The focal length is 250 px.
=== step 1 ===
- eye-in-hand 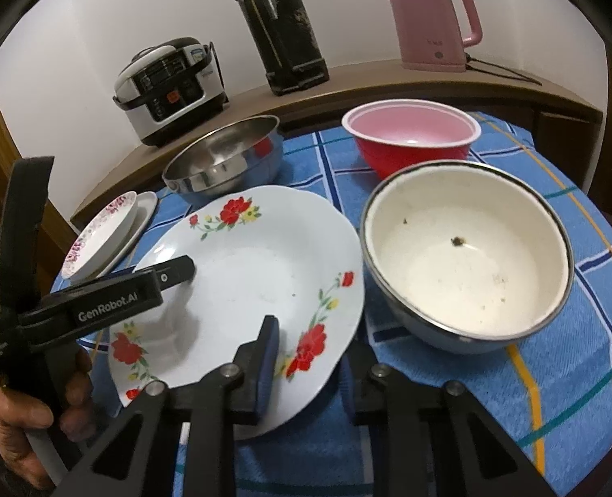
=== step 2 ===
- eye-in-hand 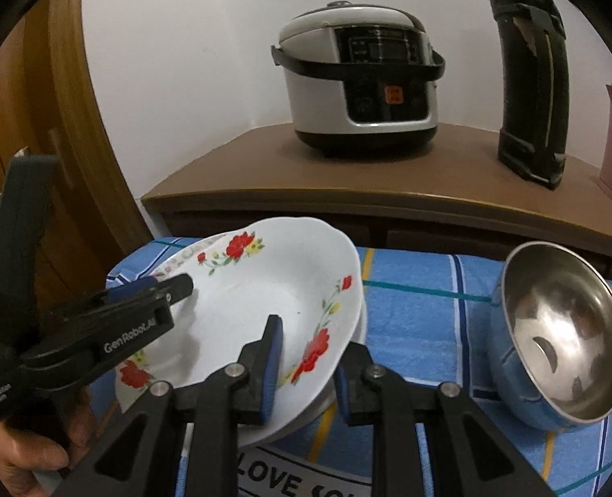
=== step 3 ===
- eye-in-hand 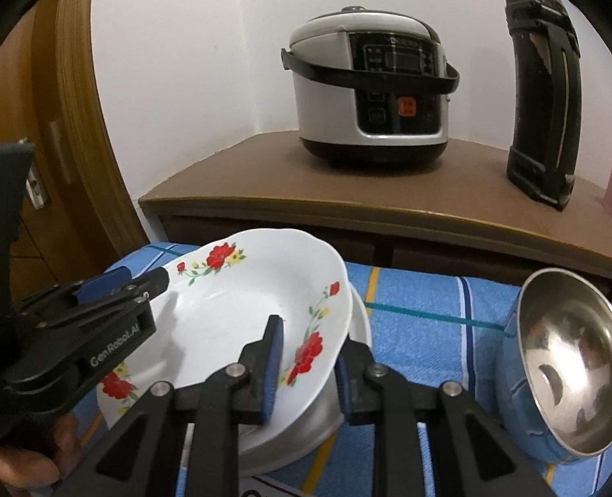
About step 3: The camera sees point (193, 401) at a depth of 6.3cm.
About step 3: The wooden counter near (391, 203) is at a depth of 21.1cm.
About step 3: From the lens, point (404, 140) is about 23.0cm away.
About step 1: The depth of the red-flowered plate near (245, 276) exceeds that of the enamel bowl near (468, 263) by 3.5cm.
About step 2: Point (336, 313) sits 10.9cm from the camera.
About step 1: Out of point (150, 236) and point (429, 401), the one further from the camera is point (150, 236).
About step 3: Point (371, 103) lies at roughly 21.5cm from the camera.
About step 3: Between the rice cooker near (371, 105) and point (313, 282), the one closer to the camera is point (313, 282).
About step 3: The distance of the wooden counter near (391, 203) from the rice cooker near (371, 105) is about 10.5cm.
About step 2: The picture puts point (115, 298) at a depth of 14.2cm.
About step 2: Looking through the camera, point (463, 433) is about 4.2cm away.
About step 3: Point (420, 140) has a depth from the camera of 23.2cm.
